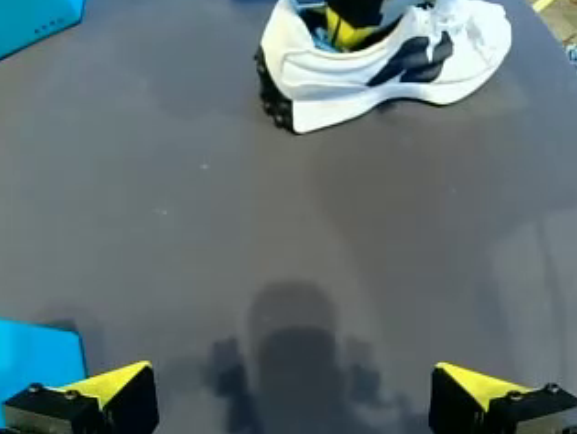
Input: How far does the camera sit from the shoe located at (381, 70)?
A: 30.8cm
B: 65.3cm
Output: A: 30.8cm
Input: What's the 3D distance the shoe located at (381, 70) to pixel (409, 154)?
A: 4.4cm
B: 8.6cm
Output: B: 8.6cm
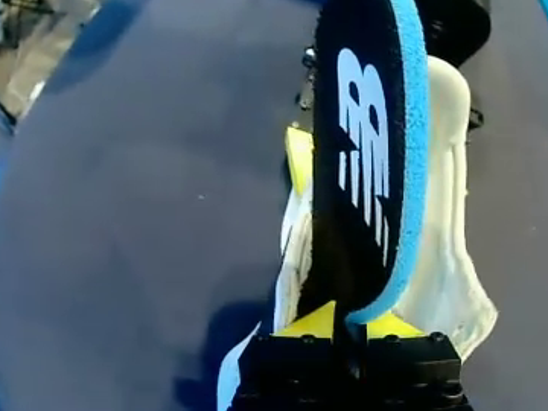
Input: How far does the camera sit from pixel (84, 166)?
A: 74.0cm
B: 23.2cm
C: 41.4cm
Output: B: 23.2cm
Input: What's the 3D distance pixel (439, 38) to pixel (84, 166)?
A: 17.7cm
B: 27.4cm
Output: B: 27.4cm
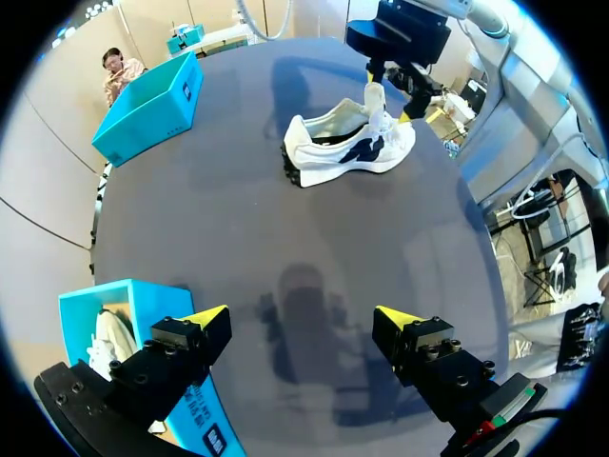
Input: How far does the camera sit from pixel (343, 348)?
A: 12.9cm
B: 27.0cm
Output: B: 27.0cm
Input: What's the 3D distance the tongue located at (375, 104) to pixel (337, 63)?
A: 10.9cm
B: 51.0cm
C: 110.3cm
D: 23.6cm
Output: B: 51.0cm
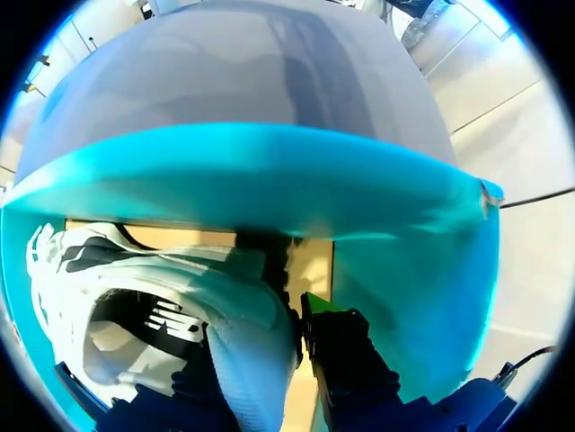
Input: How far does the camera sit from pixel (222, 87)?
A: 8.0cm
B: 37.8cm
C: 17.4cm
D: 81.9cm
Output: C: 17.4cm
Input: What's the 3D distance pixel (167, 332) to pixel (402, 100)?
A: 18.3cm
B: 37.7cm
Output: B: 37.7cm
